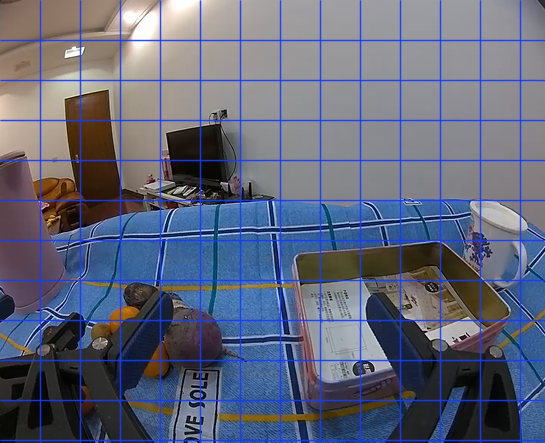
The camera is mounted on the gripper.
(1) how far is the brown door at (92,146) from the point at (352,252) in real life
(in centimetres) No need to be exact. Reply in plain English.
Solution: Estimated: 457 cm.
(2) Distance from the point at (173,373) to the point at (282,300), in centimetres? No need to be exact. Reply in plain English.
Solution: About 14 cm apart.
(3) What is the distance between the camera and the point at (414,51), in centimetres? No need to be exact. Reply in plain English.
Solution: 78 cm or so.
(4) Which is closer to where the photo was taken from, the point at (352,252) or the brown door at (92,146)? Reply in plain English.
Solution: The point at (352,252) is nearer.
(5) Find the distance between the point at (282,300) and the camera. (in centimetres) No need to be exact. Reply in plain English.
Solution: Maybe 25 cm.
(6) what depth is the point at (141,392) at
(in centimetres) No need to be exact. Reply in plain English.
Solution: Its depth is about 13 cm.
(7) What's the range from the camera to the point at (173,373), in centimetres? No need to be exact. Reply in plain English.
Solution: Depth: 16 cm.
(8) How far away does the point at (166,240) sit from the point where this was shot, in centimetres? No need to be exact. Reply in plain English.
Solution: I'd say 31 cm.
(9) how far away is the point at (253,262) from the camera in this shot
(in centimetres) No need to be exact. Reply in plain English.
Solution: I'd estimate 29 cm.
